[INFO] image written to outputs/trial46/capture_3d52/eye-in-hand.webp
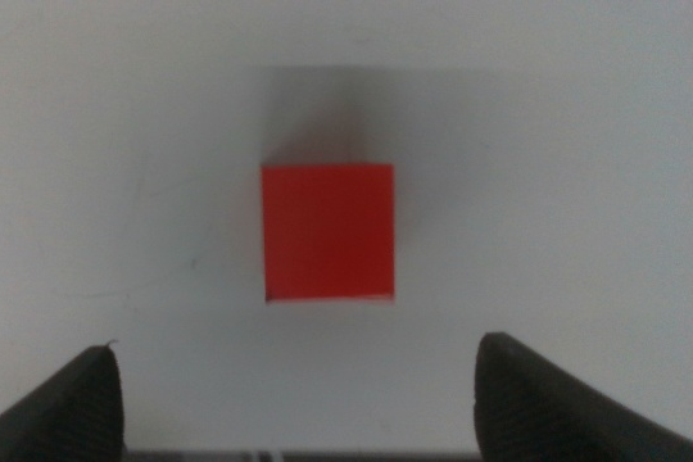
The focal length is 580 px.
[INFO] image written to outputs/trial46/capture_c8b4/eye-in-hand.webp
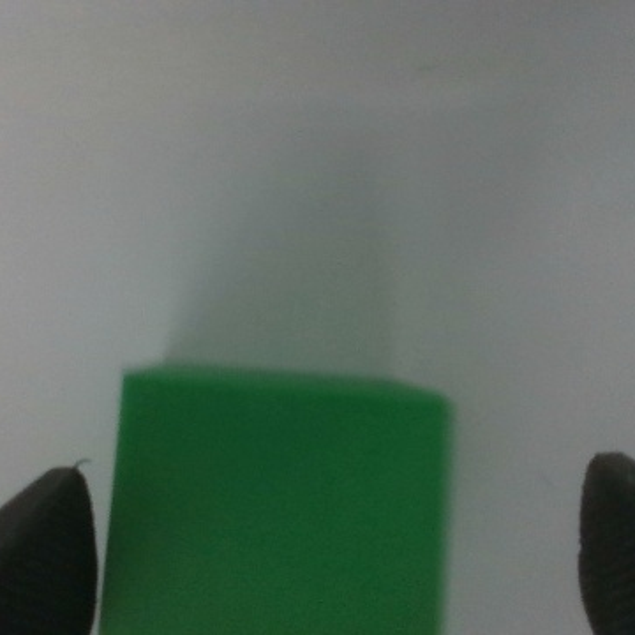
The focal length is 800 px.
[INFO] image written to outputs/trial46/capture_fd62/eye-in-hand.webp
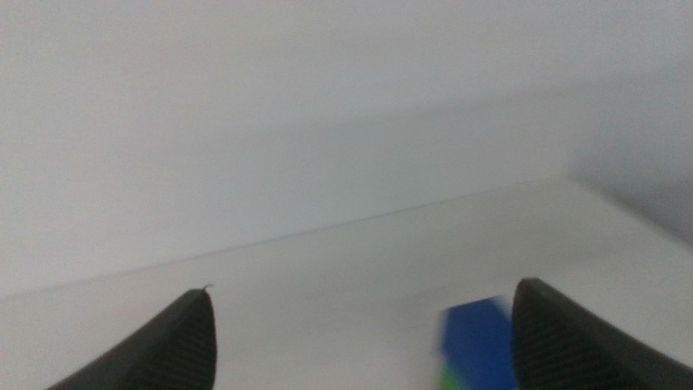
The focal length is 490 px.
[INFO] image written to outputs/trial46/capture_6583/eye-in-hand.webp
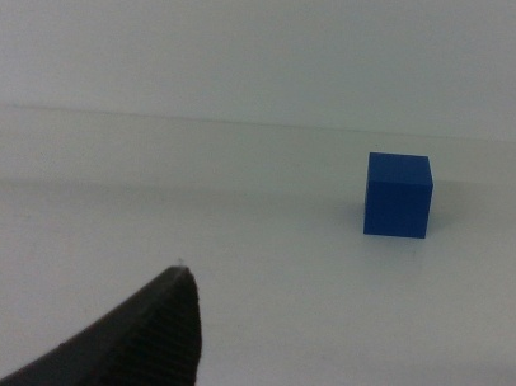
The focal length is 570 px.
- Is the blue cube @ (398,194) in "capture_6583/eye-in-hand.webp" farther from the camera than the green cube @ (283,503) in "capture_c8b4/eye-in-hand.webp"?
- yes
